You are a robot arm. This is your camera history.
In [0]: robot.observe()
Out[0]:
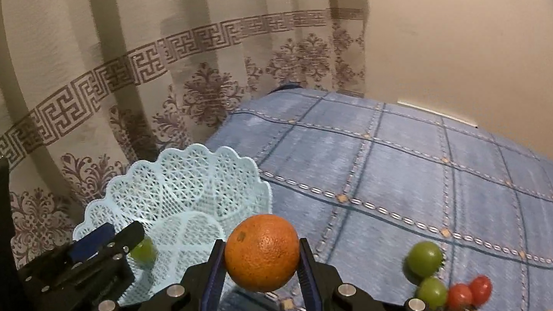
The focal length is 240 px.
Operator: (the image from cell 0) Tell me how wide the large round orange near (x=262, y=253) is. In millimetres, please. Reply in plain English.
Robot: The width of the large round orange near (x=262, y=253) is 35 mm.
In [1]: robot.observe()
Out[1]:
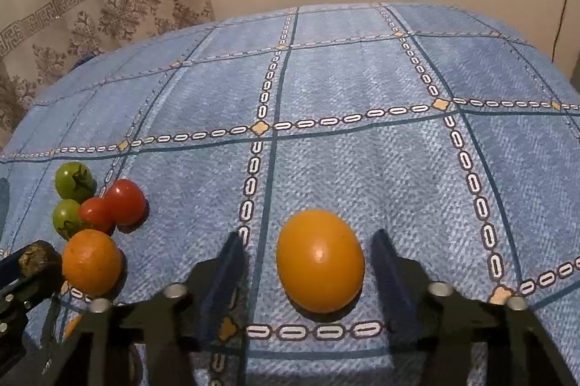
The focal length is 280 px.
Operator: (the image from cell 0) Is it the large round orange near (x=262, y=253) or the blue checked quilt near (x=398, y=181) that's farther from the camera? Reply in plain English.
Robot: Comparing the blue checked quilt near (x=398, y=181) and the large round orange near (x=262, y=253), the more distant object is the blue checked quilt.
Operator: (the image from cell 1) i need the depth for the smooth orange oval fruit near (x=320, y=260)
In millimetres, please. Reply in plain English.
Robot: In camera coordinates, the smooth orange oval fruit near (x=320, y=260) has a depth of 96 mm.
